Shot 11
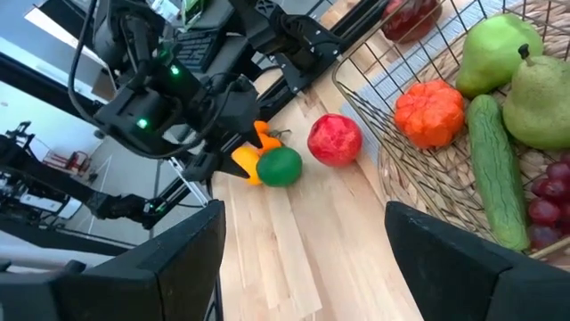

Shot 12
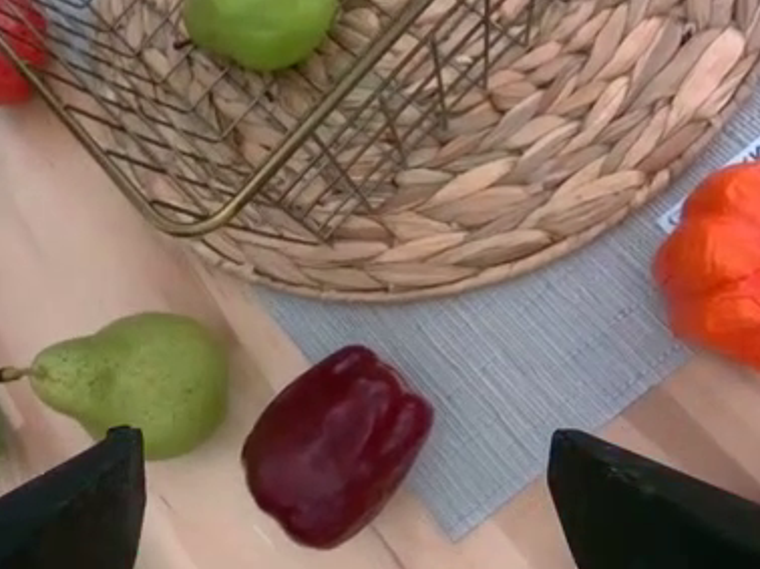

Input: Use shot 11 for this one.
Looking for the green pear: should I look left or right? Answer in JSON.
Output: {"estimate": "right"}
